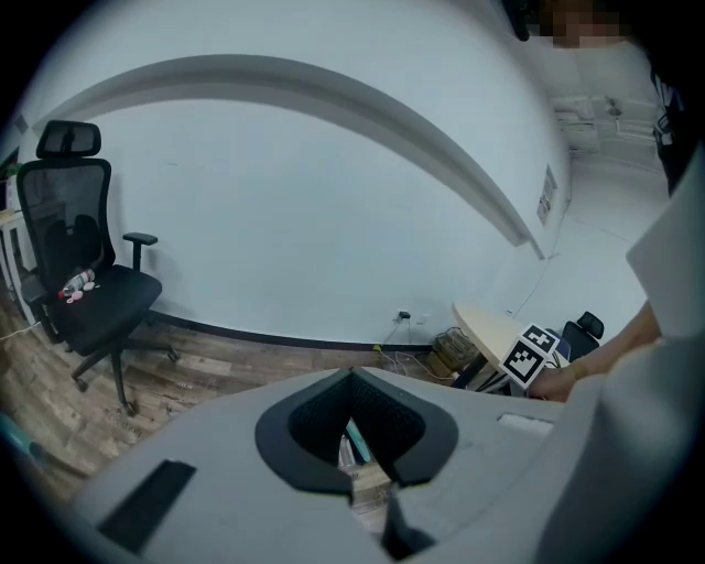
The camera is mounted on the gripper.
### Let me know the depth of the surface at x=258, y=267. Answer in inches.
about 31.8 in

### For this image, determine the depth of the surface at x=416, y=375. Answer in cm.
about 123.1 cm

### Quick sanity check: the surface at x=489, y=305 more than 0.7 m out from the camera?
yes

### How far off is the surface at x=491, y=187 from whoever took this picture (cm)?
about 81.4 cm

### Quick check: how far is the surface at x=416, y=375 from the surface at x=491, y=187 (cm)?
about 150.4 cm

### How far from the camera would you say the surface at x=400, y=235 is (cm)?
about 92.0 cm

